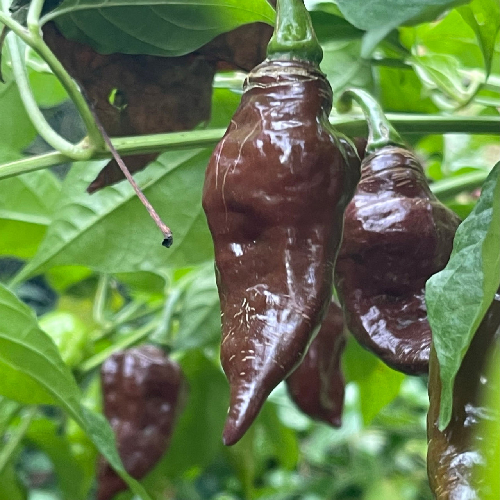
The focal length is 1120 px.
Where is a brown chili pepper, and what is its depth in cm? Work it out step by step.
Position in the image: (390, 249)
Edge pixels: (366, 93), (394, 367)
Apparent size = sqrt((394 - 366)^2 + (367 - 93)^2) = 275 px
Real size ≈ 4.8 cm
Depth = focal length * real size / apparent size = 1120 * 4.8 / 275 = 19.5 cm
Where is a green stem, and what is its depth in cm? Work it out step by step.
Position in the image: (34, 107)
Edge pixels: (5, 38), (72, 159)
Apparent size = sqrt((72 - 5)^2 + (159 - 38)^2) = 138 px
Real size ≈ 2.6 cm
Depth = focal length * real size / apparent size = 1120 * 2.6 / 138 = 21.1 cm
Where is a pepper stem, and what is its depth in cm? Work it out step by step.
Position in the image: (373, 119)
Edge pixels: (347, 89), (403, 147)
Apparent size = sqrt((403 - 347)^2 + (147 - 89)^2) = 81 px
Real size ≈ 1.5 cm
Depth = focal length * real size / apparent size = 1120 * 1.5 / 81 = 20.7 cm
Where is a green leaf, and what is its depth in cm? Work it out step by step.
Position in the image: (127, 220)
Edge pixels: (18, 275), (199, 199)
Apparent size = sqrt((199 - 18)^2 + (275 - 199)^2) = 196 px
Real size ≈ 4.5 cm
Depth = focal length * real size / apparent size = 1120 * 4.5 / 196 = 25.7 cm
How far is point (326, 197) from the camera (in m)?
0.18
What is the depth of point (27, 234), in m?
0.30
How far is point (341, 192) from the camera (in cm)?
17.7
